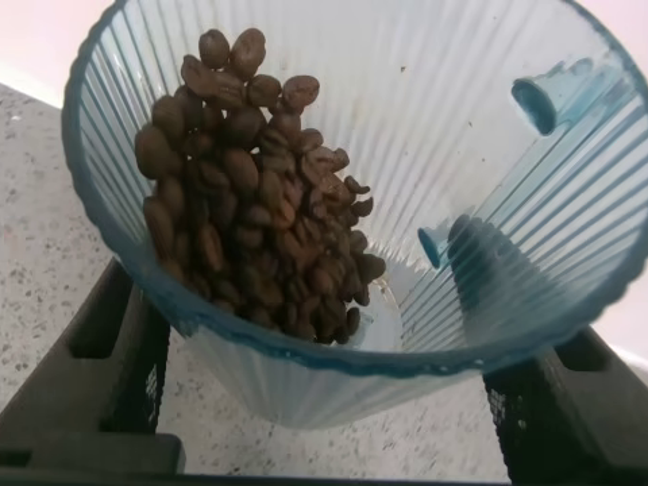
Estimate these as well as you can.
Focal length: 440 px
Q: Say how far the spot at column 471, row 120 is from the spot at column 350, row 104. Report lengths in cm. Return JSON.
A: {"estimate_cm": 3.6}
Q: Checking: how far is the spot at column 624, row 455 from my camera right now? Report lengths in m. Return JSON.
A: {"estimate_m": 0.070}
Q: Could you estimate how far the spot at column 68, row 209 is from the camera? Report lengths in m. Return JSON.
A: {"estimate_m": 0.232}
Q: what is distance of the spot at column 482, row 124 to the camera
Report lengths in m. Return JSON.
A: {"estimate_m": 0.129}
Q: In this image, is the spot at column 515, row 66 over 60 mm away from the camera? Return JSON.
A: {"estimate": true}
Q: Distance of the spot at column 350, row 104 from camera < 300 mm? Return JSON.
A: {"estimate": true}
